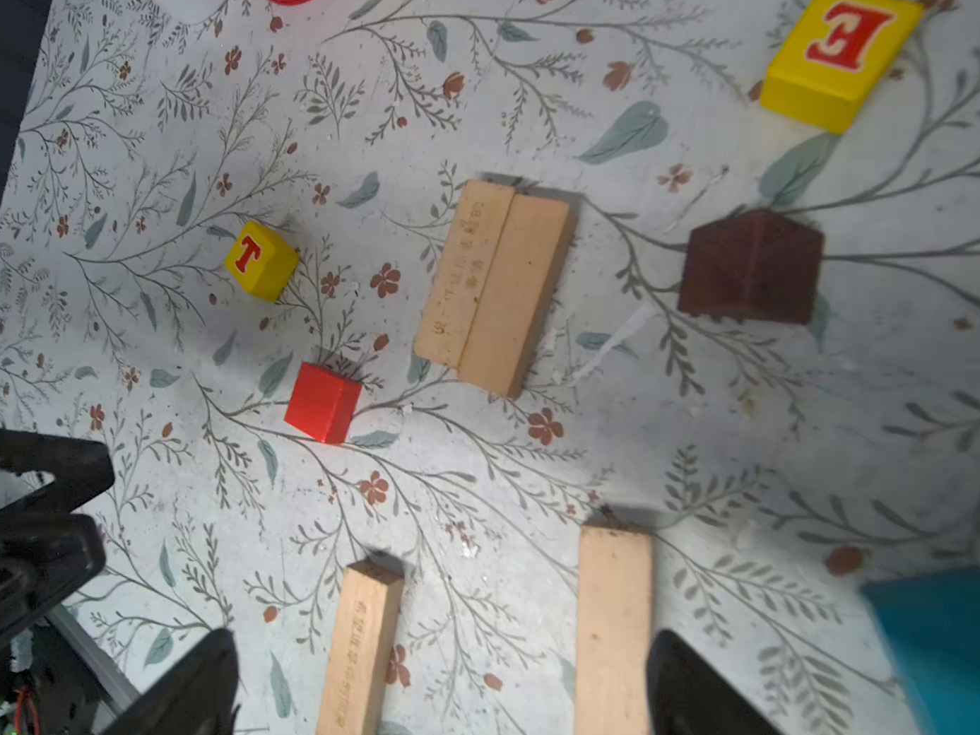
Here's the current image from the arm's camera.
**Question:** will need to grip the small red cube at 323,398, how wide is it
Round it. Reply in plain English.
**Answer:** To grasp the small red cube at 323,398, the gripper must open about 3 cm.

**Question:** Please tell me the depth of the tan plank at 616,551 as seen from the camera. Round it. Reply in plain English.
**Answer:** The distance from the camera to the tan plank at 616,551 is 17 cm.

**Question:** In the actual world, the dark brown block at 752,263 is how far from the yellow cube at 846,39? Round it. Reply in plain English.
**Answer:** The Euclidean distance from the dark brown block at 752,263 to the yellow cube at 846,39 measures 7 cm.

